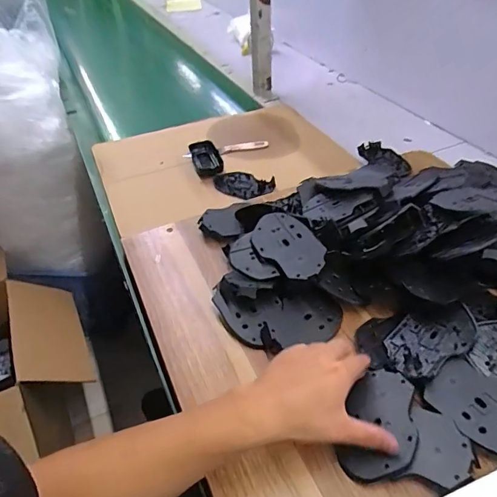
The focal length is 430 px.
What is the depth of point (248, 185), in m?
0.80
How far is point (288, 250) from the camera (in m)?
0.56
